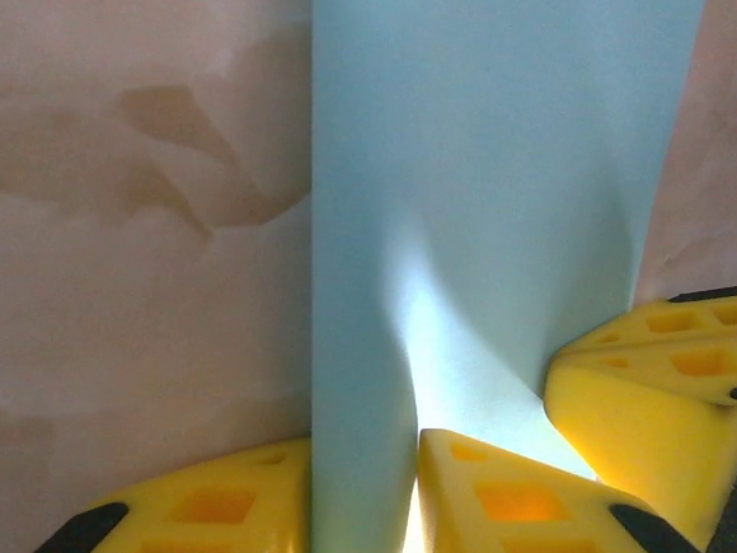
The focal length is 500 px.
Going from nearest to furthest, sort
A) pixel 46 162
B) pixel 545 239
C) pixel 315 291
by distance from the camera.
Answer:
pixel 46 162 → pixel 315 291 → pixel 545 239

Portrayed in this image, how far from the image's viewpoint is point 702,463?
8.6cm

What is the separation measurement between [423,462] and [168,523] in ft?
0.15

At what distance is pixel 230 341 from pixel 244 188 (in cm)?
2.4

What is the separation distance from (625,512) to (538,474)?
0.041 ft

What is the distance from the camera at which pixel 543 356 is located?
113 millimetres

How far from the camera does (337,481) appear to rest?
0.08 meters

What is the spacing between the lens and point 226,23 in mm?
66

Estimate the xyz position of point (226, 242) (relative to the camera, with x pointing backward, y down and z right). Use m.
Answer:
(-0.073, -0.005, -0.021)

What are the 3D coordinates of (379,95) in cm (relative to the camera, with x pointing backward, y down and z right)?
(-7.7, -2.8, 0.2)

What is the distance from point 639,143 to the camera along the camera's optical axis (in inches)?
4.35

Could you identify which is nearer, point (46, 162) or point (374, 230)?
point (46, 162)

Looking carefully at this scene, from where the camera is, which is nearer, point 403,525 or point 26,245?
point 26,245

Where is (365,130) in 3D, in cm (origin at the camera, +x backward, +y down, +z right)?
(-7.7, -2.3, 0.0)

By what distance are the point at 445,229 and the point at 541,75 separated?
3.4cm

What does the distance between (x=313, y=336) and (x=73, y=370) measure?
0.04m

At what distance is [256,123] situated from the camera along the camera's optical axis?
0.07 meters

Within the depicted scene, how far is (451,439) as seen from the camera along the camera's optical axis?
0.09 metres

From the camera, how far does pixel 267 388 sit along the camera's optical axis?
3.25 inches

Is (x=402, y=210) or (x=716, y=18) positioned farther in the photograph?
(x=716, y=18)

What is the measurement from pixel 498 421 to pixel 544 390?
14 millimetres

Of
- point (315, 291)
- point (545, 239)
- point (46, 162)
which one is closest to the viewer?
point (46, 162)

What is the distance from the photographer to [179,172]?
0.222ft
